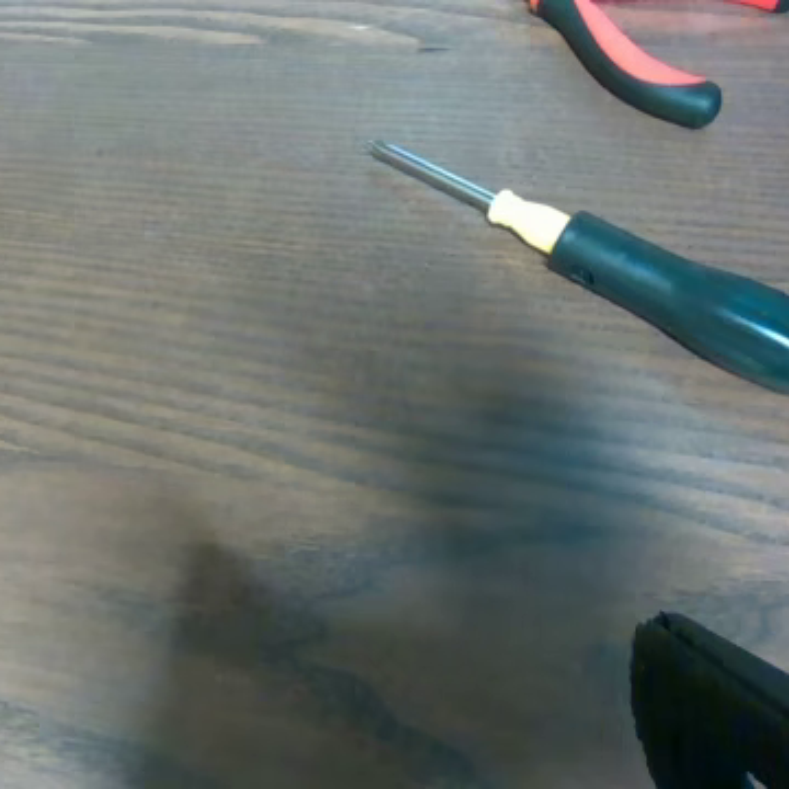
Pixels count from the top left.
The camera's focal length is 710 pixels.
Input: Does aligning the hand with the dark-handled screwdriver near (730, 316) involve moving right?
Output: yes
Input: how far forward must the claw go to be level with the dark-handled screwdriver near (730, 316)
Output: 10.0 cm
